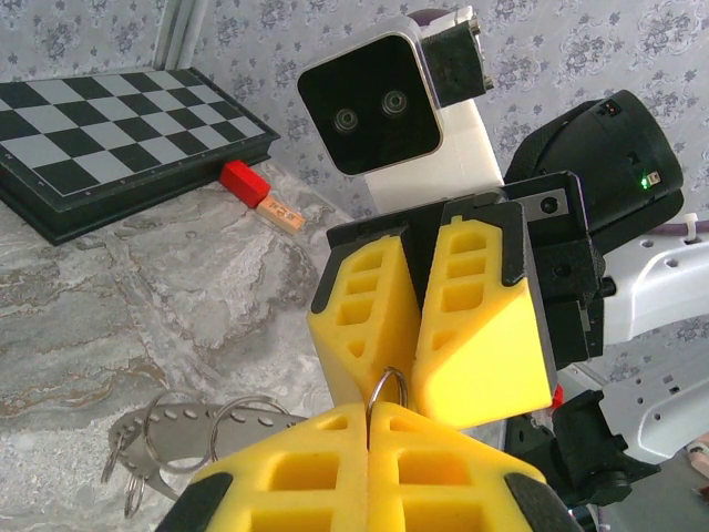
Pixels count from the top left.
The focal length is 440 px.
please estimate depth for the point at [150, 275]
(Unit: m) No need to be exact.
0.43 metres.
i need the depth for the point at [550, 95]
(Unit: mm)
586 millimetres.
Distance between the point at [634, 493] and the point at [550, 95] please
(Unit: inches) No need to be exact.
22 inches.
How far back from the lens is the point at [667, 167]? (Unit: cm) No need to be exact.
19 centimetres.
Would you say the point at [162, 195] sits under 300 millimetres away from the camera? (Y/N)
N.
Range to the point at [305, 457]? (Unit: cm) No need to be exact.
7 centimetres.
